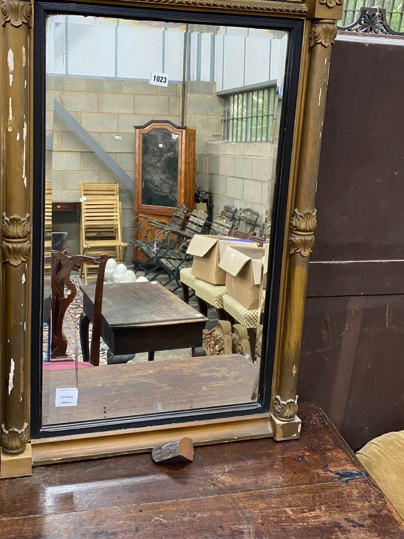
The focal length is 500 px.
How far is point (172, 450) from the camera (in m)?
1.154
